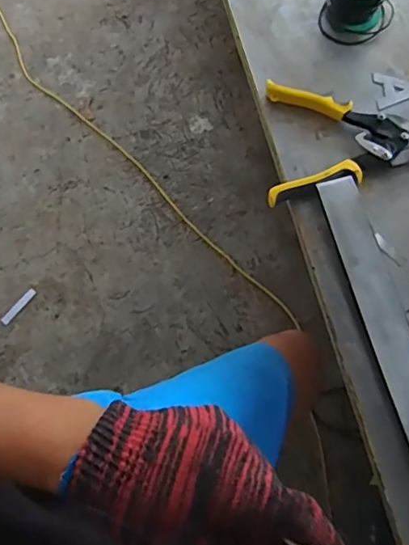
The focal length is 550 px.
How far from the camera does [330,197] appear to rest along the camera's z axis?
58.4cm

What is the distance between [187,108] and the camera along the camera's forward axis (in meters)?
1.499

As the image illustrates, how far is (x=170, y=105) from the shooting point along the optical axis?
59.33 inches

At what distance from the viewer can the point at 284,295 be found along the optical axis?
1.348m

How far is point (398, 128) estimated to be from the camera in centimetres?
60.9

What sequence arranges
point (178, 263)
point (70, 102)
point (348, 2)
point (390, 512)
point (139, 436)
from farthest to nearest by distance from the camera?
point (70, 102)
point (178, 263)
point (348, 2)
point (390, 512)
point (139, 436)

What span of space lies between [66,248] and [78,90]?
18.95 inches

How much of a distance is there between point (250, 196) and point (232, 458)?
115.3 cm

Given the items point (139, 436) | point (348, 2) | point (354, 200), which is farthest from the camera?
point (348, 2)

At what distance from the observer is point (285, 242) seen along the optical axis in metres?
1.375

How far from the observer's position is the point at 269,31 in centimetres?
67.8

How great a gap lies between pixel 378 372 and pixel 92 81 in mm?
1275

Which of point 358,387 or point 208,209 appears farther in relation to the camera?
point 208,209

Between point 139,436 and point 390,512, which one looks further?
point 390,512

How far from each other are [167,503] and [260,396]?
37.4 cm

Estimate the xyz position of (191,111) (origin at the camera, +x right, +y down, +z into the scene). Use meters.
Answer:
(-0.038, -0.456, 1.492)

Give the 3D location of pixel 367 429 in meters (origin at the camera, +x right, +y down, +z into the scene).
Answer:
(0.155, 0.146, 0.551)

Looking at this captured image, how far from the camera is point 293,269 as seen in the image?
1.356 m

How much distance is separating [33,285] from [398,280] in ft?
3.333

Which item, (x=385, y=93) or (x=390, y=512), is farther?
(x=385, y=93)

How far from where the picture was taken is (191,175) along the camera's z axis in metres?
1.438

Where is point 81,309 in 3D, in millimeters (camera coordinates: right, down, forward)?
(-303, 84, 1364)

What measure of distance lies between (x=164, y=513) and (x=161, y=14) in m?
1.573
